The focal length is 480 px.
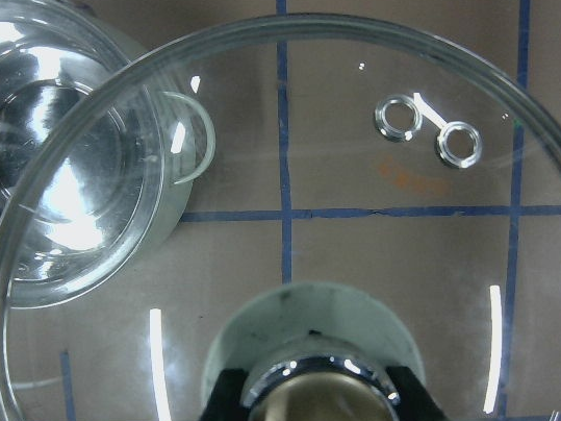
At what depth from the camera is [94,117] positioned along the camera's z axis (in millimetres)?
176

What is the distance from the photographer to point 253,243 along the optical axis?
50.6 centimetres

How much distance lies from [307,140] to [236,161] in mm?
75

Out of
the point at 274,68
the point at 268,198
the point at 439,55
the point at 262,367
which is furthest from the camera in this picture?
the point at 268,198

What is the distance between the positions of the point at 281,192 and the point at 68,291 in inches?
8.73

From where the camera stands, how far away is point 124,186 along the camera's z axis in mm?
454

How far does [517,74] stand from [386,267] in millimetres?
231

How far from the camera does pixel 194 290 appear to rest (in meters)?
0.512

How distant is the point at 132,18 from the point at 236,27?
0.349 meters

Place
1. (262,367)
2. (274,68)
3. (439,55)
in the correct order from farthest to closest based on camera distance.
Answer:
(274,68) → (439,55) → (262,367)

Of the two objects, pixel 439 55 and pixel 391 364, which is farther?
pixel 439 55

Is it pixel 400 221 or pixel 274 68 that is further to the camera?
pixel 400 221

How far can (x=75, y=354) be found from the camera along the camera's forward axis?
0.515m

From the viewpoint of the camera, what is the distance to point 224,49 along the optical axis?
6.99 inches

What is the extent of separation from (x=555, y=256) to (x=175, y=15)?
1.490 feet

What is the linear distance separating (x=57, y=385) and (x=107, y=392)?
0.054m

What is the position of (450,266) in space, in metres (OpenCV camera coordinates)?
(0.178, 0.058, 0.507)

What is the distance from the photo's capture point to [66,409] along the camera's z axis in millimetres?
521

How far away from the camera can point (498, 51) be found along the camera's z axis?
0.478m

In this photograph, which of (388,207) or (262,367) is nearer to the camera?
(262,367)

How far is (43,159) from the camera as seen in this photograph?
6.84 inches

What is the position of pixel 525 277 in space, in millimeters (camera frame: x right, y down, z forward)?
(256, 70, 506)

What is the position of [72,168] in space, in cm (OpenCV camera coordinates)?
(-19.4, -3.9, 45.0)
